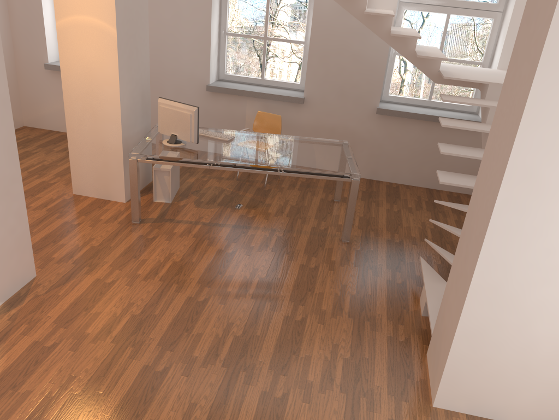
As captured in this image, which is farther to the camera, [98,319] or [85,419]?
[98,319]

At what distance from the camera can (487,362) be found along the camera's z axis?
289cm

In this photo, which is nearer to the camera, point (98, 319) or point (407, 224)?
point (98, 319)

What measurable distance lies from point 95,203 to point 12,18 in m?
3.47

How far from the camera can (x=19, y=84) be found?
716 centimetres

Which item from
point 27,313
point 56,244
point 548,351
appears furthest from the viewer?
point 56,244

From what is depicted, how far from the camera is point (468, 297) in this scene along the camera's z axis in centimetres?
273

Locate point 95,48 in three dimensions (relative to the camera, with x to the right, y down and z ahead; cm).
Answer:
(-179, -156, 470)

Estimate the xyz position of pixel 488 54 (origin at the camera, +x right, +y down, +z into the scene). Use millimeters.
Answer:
(2629, -1943, 6079)

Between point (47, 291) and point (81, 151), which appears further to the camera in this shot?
point (81, 151)

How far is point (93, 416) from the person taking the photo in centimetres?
280

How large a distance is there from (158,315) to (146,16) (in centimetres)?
323

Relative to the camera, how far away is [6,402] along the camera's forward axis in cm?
283

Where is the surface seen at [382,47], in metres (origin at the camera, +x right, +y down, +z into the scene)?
(1.28, -2.00, 5.98)

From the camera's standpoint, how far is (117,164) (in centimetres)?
517

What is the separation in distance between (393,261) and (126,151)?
9.87ft

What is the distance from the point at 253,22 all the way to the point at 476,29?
11.8ft

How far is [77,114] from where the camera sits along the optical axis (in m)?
5.02

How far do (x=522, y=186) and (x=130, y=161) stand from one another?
3.49 m

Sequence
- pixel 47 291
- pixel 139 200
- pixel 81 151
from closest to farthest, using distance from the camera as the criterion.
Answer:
pixel 47 291 → pixel 139 200 → pixel 81 151

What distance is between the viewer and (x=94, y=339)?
3.38m

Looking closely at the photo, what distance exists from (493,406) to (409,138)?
4010mm

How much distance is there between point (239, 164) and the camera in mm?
4652
